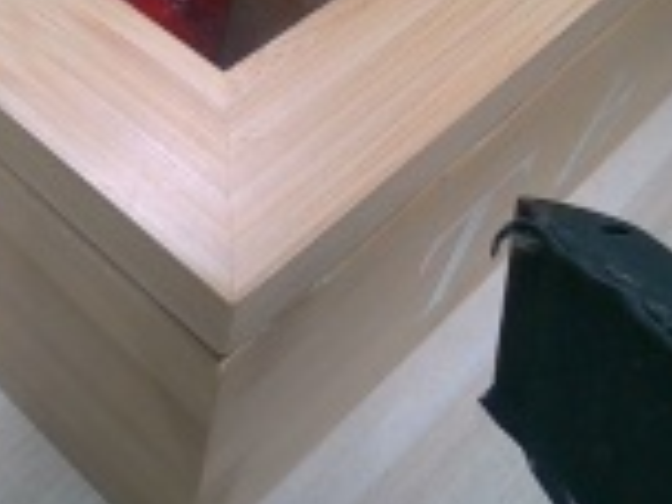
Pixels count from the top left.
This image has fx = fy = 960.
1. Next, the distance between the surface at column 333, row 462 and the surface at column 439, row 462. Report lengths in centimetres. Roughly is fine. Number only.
2
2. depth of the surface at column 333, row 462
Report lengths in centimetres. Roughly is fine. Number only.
18
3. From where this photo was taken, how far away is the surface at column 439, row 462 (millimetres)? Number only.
188
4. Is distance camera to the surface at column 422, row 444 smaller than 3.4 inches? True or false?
false
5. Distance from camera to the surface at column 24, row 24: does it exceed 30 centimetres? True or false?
false
